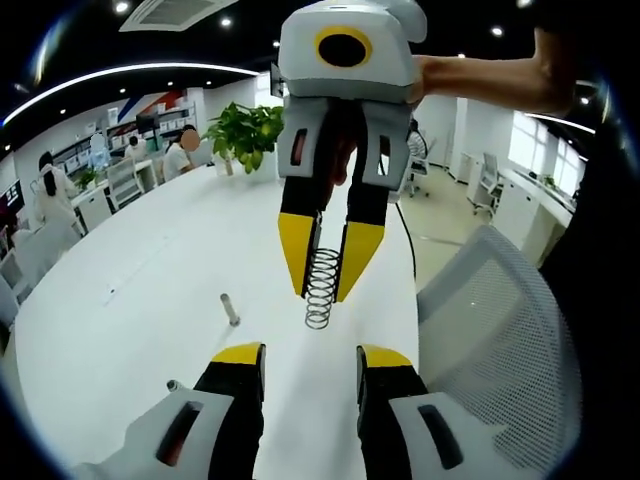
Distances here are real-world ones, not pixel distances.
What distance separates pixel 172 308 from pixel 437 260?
195.6 cm

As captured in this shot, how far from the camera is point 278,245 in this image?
43.9 cm

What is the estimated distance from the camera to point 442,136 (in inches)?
156.46

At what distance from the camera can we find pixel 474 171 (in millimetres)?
2537

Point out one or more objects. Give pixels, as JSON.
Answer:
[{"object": "spring", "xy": [320, 305]}]

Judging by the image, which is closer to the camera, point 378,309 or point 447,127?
point 378,309

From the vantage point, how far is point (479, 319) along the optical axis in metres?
0.208

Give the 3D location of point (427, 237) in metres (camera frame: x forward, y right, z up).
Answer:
(1.987, 1.175, 0.126)

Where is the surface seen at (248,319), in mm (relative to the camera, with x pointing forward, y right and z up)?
(287, -97, -102)

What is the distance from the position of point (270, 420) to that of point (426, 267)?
69.46 inches

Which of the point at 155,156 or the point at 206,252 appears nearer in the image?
the point at 206,252

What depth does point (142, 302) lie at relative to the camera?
11.43 inches

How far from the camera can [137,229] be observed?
1.708ft

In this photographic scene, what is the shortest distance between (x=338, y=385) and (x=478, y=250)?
259mm

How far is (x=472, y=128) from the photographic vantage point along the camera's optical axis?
9.325 feet

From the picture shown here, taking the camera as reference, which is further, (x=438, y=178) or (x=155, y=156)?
(x=438, y=178)

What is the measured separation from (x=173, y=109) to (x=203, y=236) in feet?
20.442

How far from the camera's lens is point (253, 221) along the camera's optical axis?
52.8 cm
